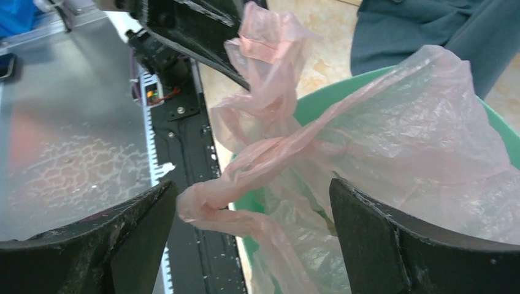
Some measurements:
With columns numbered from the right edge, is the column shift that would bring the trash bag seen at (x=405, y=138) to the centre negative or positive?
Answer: Positive
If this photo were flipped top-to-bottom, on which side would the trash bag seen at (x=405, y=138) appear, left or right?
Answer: Right
